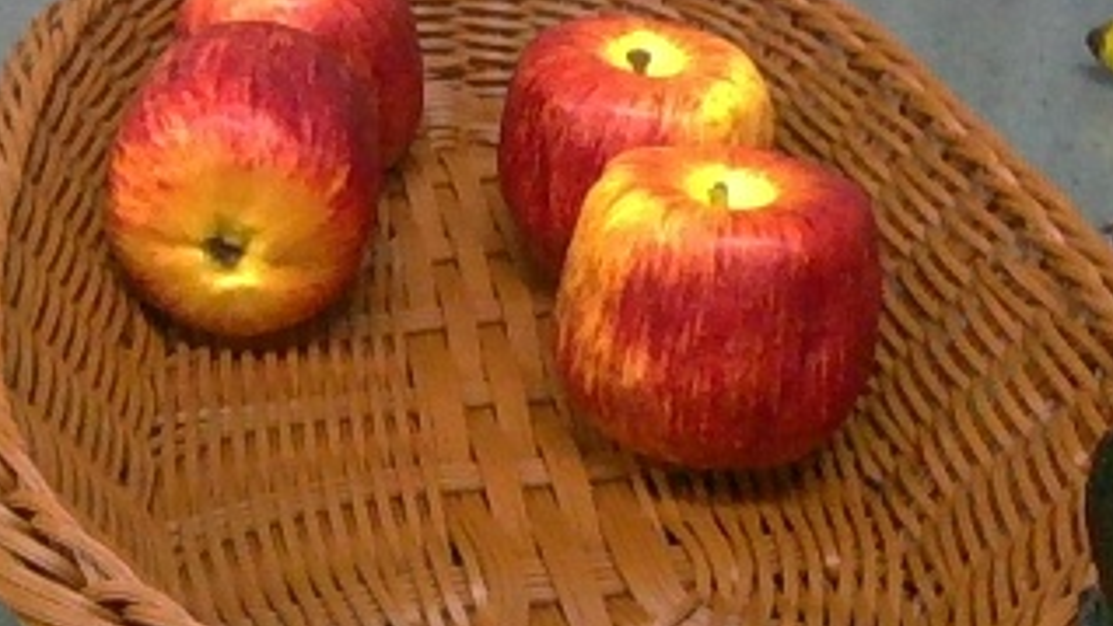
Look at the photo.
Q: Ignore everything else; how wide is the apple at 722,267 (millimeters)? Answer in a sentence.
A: To fit around the apple at 722,267, the fingers should spread 64 millimeters.
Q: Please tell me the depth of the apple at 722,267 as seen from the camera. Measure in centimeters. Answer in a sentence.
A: Measured from the camera, the apple at 722,267 is 27.1 centimeters away.
